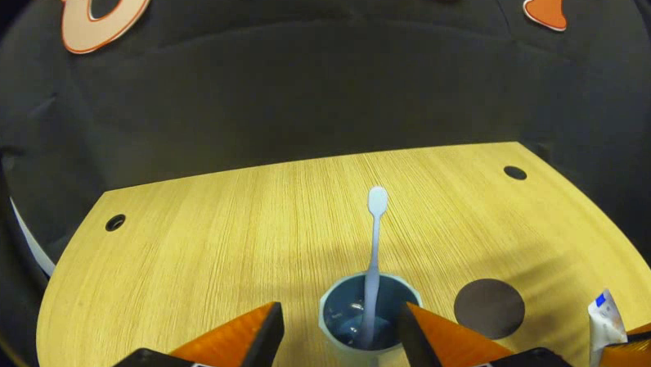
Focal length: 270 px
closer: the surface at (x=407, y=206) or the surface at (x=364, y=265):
The surface at (x=364, y=265)
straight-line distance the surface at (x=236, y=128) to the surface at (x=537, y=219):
0.649 m
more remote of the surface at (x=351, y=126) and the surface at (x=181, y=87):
The surface at (x=351, y=126)
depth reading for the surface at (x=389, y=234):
0.398 m
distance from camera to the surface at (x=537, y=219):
0.374 m
